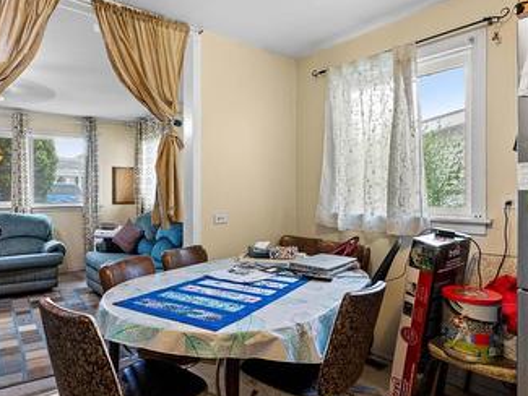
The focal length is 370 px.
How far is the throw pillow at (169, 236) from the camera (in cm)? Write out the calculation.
Opposite edges: (155, 235), (183, 235)
Real span ≈ 31.1 cm
Span in pixels = 183 - 155 = 28 px
Depth = focal length · real span / span in pixels = 370 · 31.1 / 28 = 411.0 cm
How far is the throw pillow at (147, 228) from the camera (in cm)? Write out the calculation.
Opposite edges: (143, 213), (151, 240)
Real span ≈ 37.2 cm
Span in pixels = √((151 - 143)² + (240 - 213)²) = 28 px
Depth = focal length · real span / span in pixels = 370 · 37.2 / 28 = 491.6 cm
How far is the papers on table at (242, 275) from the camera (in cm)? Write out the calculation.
Opposite edges: (212, 271), (268, 278)
Real span ≈ 32.0 cm
Span in pixels = √((268 - 212)² + (278 - 271)²) = 56 px
Depth = focal length · real span / span in pixels = 370 · 32.0 / 56 = 211.4 cm
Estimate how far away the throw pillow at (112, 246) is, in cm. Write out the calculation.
Opposite edges: (98, 250), (123, 251)
Real span ≈ 33.9 cm
Span in pixels = √((123 - 98)² + (251 - 250)²) = 25 px
Depth = focal length · real span / span in pixels = 370 · 33.9 / 25 = 501.7 cm
